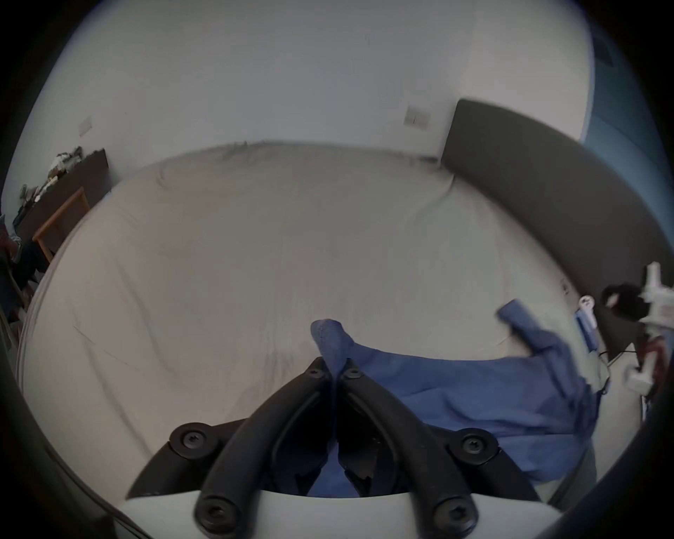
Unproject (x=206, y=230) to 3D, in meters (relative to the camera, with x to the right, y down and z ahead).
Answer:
(-0.274, -0.084, 0.356)

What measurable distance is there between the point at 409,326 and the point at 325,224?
0.862ft

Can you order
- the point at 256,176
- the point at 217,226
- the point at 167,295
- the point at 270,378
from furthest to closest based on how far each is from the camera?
1. the point at 256,176
2. the point at 217,226
3. the point at 167,295
4. the point at 270,378

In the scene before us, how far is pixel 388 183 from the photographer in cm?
64.6

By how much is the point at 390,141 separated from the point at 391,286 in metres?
1.084

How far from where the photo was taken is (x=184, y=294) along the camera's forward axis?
24.9cm

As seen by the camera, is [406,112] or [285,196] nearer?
[285,196]

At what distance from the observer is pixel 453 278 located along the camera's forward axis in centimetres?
35.7

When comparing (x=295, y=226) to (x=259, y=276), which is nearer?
(x=259, y=276)

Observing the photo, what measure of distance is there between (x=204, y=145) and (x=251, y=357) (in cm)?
116.3

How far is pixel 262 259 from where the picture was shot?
0.322 metres

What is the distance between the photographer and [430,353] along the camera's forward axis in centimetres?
24.2

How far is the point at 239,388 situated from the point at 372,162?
3.039 ft

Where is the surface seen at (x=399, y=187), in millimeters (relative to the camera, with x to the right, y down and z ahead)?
(219, -290, 641)

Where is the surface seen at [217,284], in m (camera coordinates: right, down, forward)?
(-0.184, 0.022, 0.273)

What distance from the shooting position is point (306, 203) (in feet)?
1.540

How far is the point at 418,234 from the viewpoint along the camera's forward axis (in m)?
0.445

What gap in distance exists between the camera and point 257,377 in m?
0.195

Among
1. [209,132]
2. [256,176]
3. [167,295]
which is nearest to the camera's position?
[167,295]

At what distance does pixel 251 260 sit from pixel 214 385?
203mm

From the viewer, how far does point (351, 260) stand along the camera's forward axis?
0.351 metres

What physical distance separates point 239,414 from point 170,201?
592mm

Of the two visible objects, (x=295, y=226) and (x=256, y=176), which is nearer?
(x=295, y=226)
